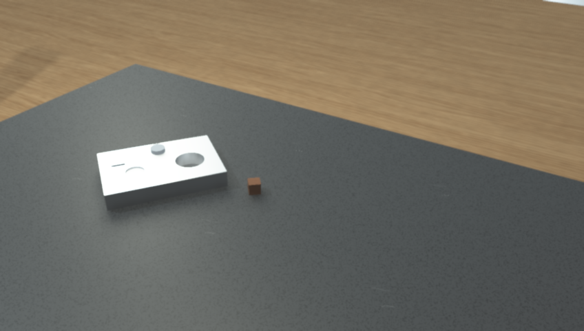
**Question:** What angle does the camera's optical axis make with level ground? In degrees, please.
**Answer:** 32

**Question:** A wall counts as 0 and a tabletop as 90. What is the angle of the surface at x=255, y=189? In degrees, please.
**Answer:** 0

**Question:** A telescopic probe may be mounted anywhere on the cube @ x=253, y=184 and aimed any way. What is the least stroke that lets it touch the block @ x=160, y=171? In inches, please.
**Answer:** 1.3

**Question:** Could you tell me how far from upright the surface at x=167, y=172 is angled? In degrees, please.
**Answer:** 90

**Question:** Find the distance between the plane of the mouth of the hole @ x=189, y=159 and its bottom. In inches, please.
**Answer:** 0.9

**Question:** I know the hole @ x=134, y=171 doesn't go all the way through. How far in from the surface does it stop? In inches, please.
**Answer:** 0.2

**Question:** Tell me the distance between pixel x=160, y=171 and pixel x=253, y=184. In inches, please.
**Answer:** 5.9

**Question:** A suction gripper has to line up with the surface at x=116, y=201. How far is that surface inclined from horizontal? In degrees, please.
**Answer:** 90

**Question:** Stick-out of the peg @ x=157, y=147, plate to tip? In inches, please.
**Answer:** 0.3

